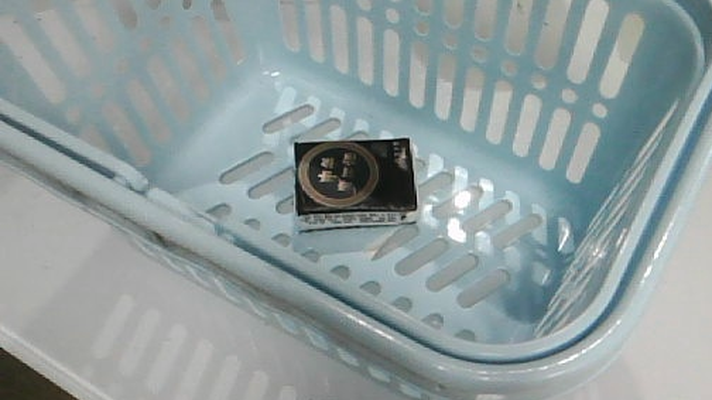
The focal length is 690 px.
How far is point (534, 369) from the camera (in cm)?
22.1
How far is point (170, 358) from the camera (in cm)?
40.7
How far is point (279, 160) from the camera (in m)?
0.46
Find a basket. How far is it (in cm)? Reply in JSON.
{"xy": [562, 88], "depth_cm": 38.7}
